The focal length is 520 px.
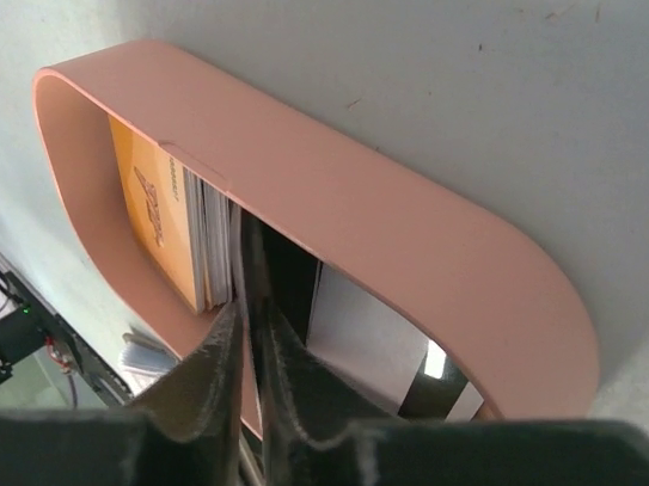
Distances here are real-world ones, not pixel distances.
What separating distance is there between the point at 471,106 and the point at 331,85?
0.127 feet

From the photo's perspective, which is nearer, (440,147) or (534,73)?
(534,73)

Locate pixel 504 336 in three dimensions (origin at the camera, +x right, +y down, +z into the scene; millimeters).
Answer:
(33, 17, 99)

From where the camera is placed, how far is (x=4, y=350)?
0.600 m

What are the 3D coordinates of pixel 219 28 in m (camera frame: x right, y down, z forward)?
(-0.032, -0.065, 0.155)

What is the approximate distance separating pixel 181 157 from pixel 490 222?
7.1cm

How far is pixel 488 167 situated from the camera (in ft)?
0.393

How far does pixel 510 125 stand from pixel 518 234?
23 mm

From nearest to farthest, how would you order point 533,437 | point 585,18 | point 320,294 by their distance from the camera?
point 533,437 < point 585,18 < point 320,294

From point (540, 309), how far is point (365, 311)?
0.190ft

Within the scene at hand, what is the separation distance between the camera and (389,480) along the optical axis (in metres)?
0.031

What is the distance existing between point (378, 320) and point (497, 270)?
5.3cm

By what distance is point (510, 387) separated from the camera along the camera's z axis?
96 millimetres

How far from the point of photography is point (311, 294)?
0.169 m

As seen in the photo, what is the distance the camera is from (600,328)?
0.121 meters

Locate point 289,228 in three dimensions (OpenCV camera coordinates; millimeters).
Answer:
(-7, -3, 105)

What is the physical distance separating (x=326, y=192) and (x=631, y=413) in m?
0.087

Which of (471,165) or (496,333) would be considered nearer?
(496,333)

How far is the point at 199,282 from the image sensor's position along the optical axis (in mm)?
184

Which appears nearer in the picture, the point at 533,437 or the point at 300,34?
the point at 533,437

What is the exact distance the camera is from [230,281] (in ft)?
0.609

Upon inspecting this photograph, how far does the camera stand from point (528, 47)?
0.102m

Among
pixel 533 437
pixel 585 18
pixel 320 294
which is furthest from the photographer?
pixel 320 294
